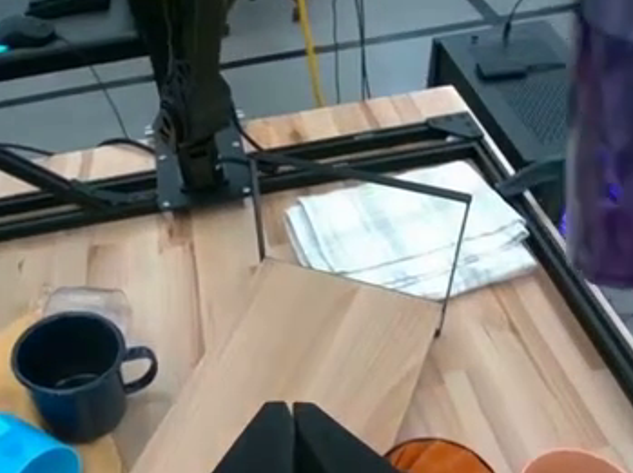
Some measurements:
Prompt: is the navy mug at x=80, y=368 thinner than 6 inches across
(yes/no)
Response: Yes

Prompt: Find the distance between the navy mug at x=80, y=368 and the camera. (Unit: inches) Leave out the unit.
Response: 23.3

